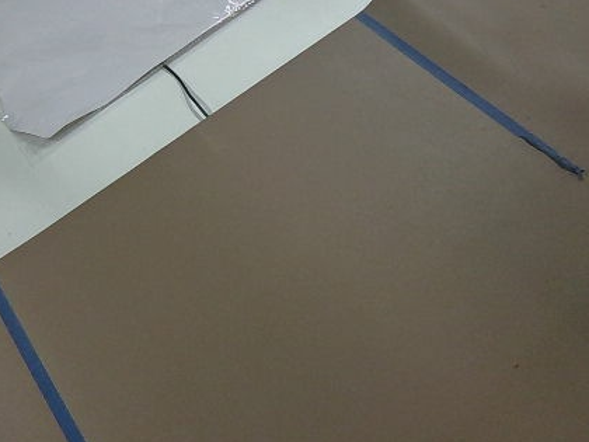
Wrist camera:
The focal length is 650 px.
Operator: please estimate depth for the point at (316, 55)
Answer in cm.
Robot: Roughly 59.3 centimetres.
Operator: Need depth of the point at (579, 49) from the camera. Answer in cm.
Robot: Roughly 55.5 centimetres.
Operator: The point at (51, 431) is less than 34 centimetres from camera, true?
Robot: No.
